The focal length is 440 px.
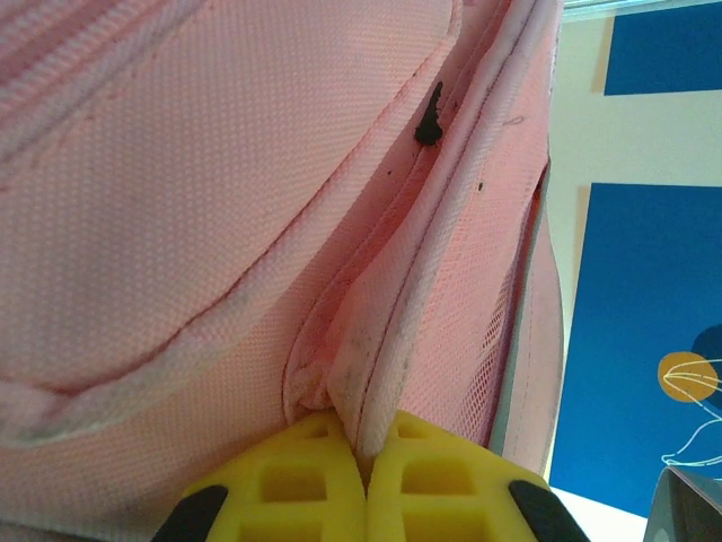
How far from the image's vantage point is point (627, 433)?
0.57 meters

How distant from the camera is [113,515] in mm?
65

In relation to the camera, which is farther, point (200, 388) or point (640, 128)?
point (640, 128)

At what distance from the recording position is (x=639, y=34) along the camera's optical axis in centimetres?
54.9

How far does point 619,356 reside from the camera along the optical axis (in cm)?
57.2

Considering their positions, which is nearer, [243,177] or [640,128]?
[243,177]

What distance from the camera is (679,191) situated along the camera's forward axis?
53.5 cm

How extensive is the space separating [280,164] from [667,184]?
62.0 cm

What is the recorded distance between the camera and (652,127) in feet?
1.79

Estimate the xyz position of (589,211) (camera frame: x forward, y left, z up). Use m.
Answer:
(0.583, -0.301, 0.075)

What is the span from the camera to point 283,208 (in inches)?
2.69

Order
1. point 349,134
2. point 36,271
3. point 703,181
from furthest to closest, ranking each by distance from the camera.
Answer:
point 703,181, point 349,134, point 36,271

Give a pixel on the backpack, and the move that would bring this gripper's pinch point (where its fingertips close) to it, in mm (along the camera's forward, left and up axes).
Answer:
(168, 169), offset (-37, 26, 47)

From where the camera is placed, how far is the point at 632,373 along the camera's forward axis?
56.6 centimetres

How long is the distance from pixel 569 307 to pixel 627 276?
0.268 feet

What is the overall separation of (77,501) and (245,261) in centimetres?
4.1

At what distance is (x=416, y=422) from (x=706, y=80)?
642 millimetres

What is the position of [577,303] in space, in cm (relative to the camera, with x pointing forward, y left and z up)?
(59.4, -28.9, -4.7)
